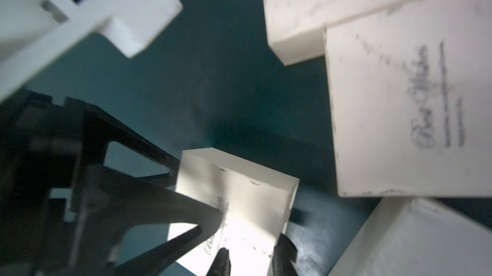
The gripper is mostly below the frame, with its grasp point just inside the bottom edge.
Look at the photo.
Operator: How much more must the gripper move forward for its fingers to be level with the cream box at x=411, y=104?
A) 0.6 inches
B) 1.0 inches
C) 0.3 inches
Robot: B
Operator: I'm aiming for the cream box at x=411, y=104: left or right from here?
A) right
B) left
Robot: A
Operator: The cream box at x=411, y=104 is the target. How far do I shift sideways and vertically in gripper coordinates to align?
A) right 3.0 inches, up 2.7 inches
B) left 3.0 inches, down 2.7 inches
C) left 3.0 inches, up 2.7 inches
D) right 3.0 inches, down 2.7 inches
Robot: A
